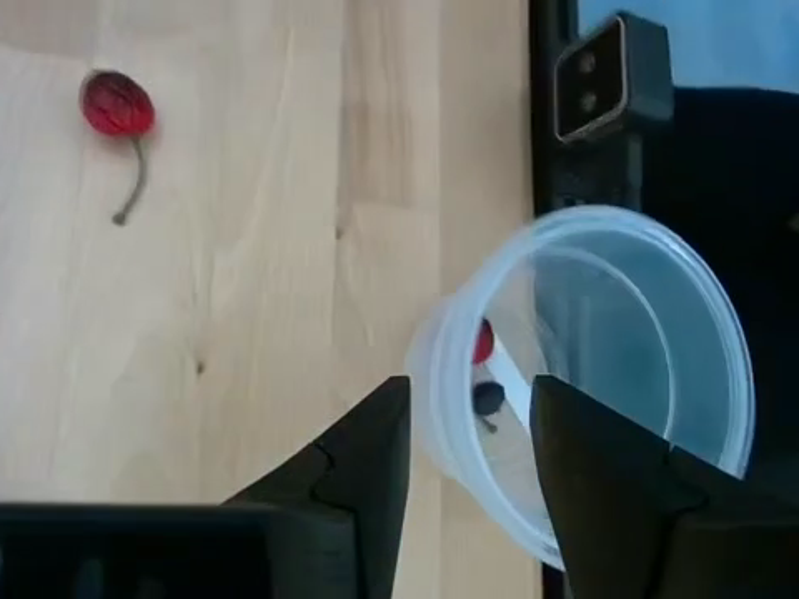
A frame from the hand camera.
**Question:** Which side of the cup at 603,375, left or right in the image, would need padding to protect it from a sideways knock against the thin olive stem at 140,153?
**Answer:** left

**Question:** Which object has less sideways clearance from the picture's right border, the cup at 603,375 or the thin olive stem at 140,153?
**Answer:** the cup

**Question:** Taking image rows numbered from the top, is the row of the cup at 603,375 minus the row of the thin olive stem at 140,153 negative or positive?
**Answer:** positive

